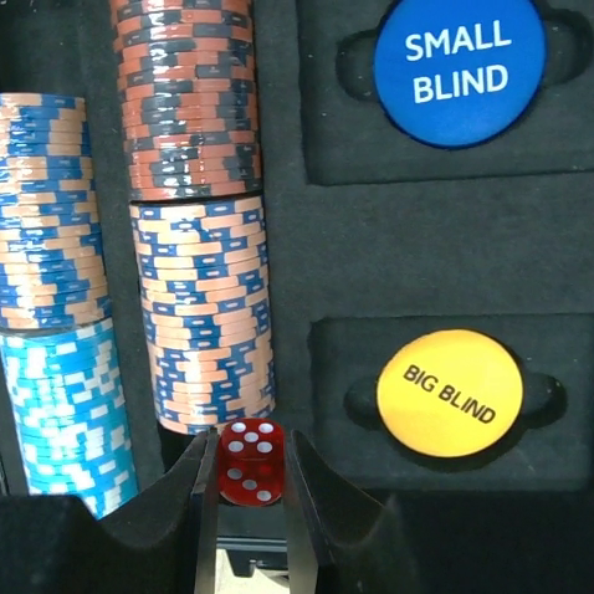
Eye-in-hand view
What's farther from the viewpoint: the yellow disc or the dice? Reply in plain English.
Of the pair the yellow disc and the dice, the one farther out is the yellow disc.
Give the depth of the black case relative to the camera. Reply in plain English.
The black case sits 15 centimeters from the camera.
Any idea how wide the yellow disc is? Reply in plain English.
The yellow disc is roughly 5 centimeters across.
How far is the yellow disc near <450, 379> to the dice near <252, 435>? Reply in plain English.
Measured in 3D, the distance from the yellow disc near <450, 379> to the dice near <252, 435> is 8 centimeters.
